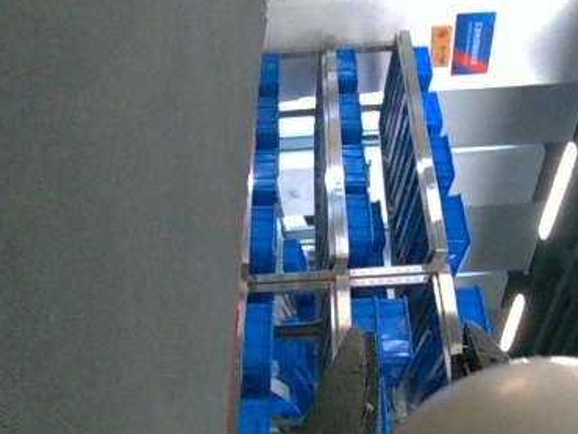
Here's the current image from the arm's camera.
| depth at the spot at (488,391) | 81 mm |
| the spot at (486,431) range from camera | 76 mm |
| the spot at (60,417) range from camera | 373 mm |
